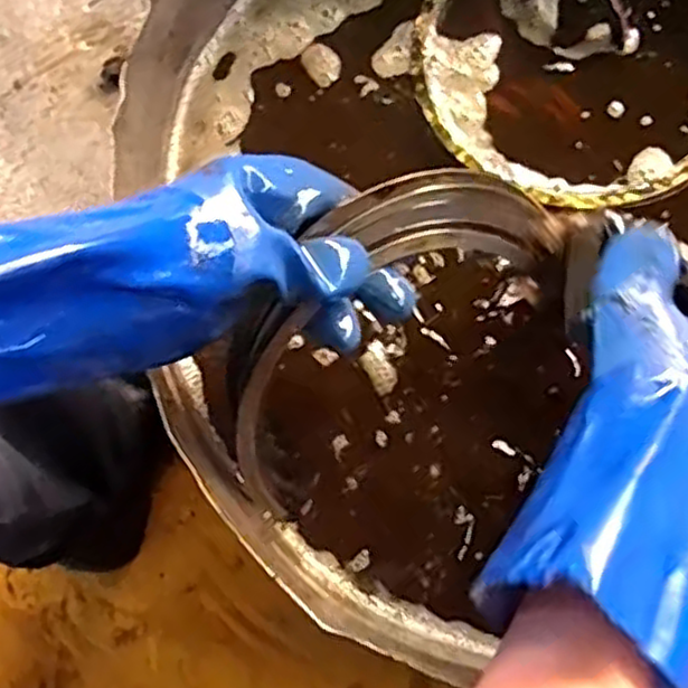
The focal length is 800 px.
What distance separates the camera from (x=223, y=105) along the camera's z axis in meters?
0.526

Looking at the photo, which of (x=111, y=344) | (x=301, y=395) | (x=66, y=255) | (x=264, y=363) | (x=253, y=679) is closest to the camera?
(x=66, y=255)

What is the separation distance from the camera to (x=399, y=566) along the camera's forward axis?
457mm

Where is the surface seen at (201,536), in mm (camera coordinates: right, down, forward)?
(-134, 181, 761)

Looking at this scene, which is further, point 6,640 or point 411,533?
point 6,640

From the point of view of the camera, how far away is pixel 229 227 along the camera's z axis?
0.351 metres

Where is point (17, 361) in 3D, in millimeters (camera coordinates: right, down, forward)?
(-134, 7, 331)

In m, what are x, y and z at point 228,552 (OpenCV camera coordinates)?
(-0.109, 0.196, 0.762)

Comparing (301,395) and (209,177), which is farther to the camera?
(301,395)

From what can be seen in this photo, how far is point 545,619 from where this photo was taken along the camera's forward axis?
309mm

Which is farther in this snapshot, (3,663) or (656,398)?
(3,663)

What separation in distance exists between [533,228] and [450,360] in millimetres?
92

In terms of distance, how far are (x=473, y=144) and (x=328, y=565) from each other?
0.274 metres

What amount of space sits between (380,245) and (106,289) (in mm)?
146

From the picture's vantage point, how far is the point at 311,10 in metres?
0.540

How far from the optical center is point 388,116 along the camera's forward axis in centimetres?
51.7

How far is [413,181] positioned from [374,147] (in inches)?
4.69

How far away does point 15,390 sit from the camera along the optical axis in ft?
1.135

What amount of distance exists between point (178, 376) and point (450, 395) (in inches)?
6.36

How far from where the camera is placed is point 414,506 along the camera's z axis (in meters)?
0.463

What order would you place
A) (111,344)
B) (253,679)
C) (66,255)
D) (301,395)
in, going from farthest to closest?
(253,679) → (301,395) → (111,344) → (66,255)

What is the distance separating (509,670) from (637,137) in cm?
34.7

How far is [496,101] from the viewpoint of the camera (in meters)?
0.516
